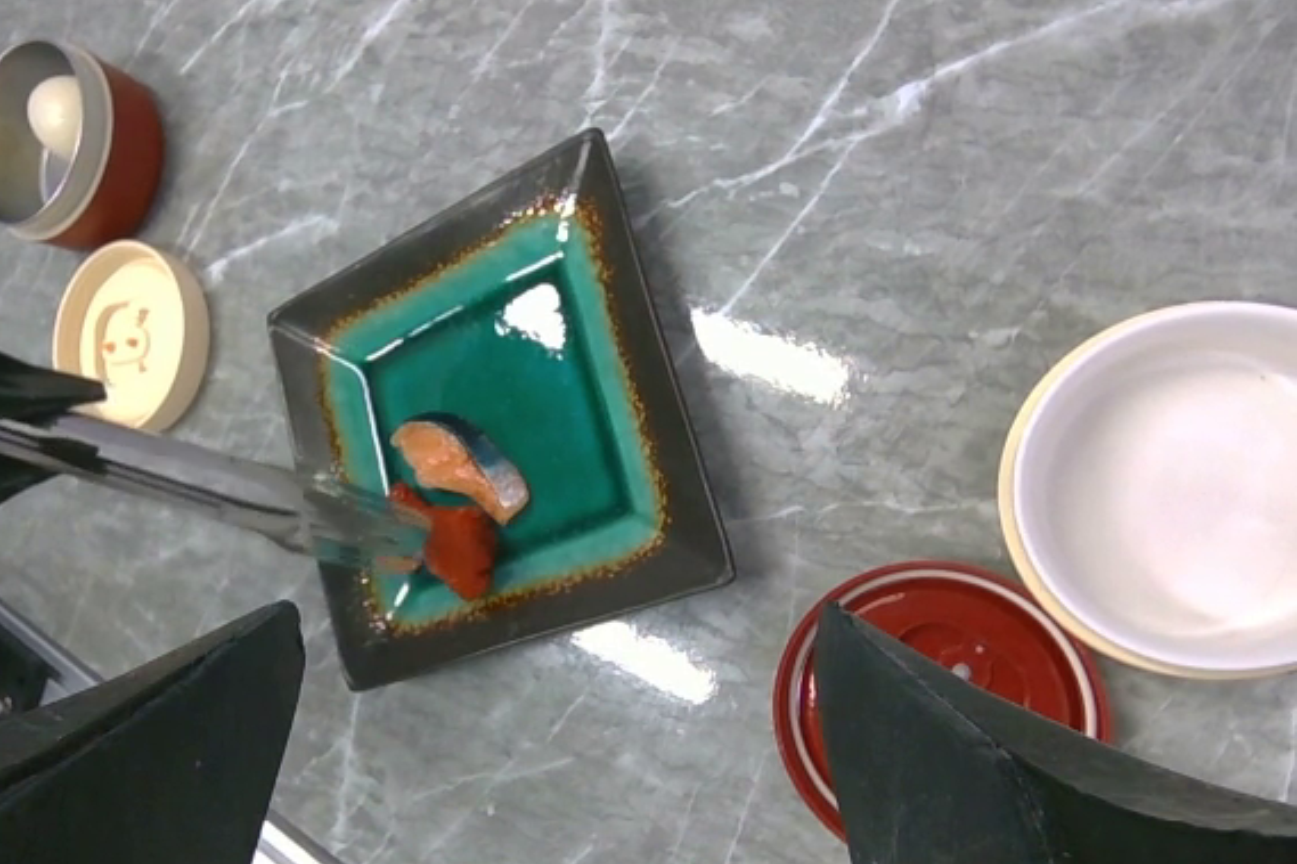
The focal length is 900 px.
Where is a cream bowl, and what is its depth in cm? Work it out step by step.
Pixel: (1147, 475)
Opposite edges: (1147, 315), (1147, 666)
Apparent size = 666 - 315 = 351 px
True size ≈ 10.9 cm
Depth = focal length * true size / apparent size = 900 * 10.9 / 351 = 27.9 cm
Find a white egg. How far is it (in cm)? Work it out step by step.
Pixel: (53, 108)
Opposite edges: (54, 76), (54, 151)
Apparent size = 151 - 76 = 75 px
True size ≈ 4.2 cm
Depth = focal length * true size / apparent size = 900 * 4.2 / 75 = 50.4 cm
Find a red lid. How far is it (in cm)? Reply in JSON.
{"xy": [965, 616], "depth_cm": 33.5}
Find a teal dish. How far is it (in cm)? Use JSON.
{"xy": [504, 315], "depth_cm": 42.3}
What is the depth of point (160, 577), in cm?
53.7
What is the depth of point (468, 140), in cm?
44.8
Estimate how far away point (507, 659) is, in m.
0.431
